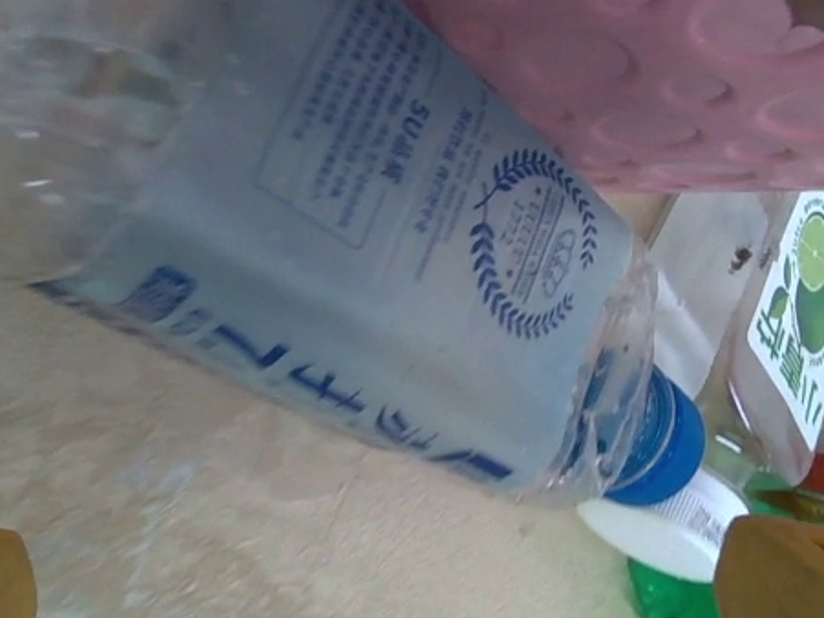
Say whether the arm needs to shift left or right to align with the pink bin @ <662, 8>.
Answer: right
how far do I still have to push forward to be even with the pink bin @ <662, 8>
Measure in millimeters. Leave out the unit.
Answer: 21
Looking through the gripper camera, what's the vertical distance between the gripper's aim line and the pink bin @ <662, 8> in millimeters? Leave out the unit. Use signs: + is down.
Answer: -66
